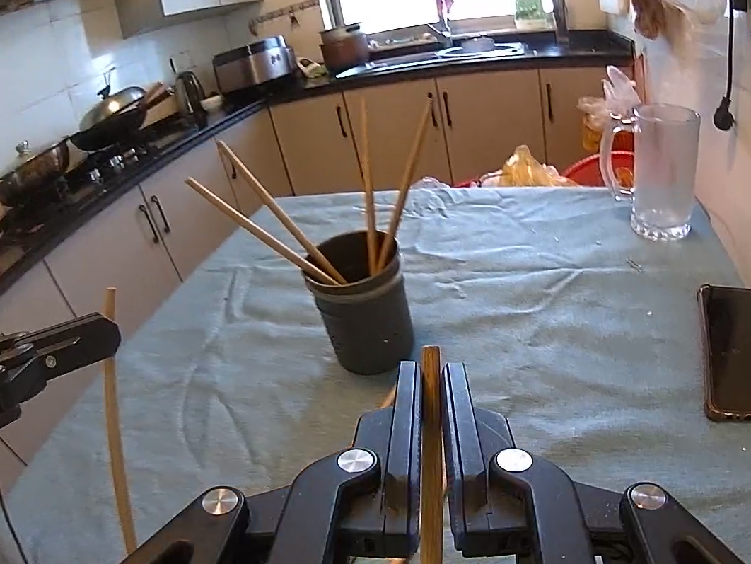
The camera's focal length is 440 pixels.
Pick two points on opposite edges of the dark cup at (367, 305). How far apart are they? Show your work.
Real size ≈ 12.4 cm
Edges: (339, 235), (392, 368)
Size in pixels = √((392 − 339)² + (368 − 235)²) = 143 px
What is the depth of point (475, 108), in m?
1.477
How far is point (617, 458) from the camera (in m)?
0.260
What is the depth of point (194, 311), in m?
0.490
